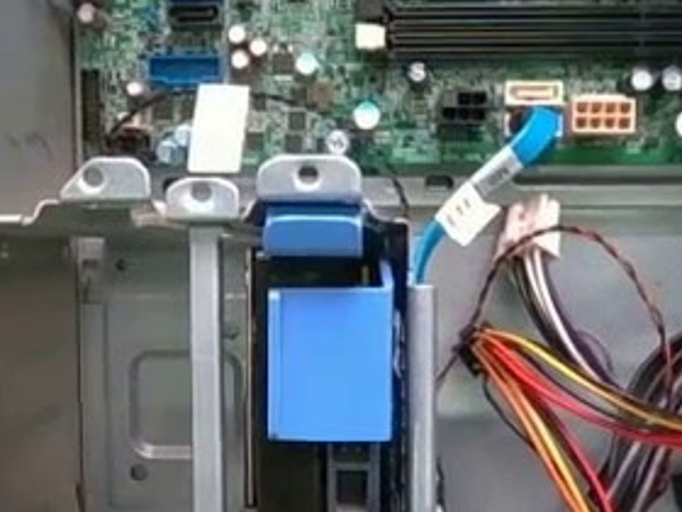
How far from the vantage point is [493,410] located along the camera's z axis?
1.010 ft

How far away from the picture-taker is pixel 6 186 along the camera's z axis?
0.808 ft

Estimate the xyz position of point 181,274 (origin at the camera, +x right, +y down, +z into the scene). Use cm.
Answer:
(-5.2, 0.6, 31.4)

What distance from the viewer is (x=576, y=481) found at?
0.245 meters

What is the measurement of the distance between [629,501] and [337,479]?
0.119 meters

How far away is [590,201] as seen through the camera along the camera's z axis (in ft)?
1.013

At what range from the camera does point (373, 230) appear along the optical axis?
165 millimetres

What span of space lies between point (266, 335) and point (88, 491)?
0.584 feet

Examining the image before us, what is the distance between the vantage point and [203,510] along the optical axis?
0.165 m

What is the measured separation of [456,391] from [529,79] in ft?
0.329

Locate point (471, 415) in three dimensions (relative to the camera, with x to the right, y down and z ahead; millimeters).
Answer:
(43, 52, 314)

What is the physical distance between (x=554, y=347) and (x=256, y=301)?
0.471ft

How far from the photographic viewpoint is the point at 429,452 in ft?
0.563

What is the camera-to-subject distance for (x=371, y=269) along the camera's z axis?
17.0 cm

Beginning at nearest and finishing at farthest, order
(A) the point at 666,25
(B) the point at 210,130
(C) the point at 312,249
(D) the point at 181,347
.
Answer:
(C) the point at 312,249 < (B) the point at 210,130 < (A) the point at 666,25 < (D) the point at 181,347

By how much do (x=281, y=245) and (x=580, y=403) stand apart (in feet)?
0.419

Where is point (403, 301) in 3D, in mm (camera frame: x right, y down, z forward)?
(11, 8, 172)

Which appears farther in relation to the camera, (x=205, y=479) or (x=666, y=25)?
(x=666, y=25)

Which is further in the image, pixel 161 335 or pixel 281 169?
pixel 161 335

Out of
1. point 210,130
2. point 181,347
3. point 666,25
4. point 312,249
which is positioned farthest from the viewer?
point 181,347

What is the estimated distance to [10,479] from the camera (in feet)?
0.774

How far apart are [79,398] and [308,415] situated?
0.173m
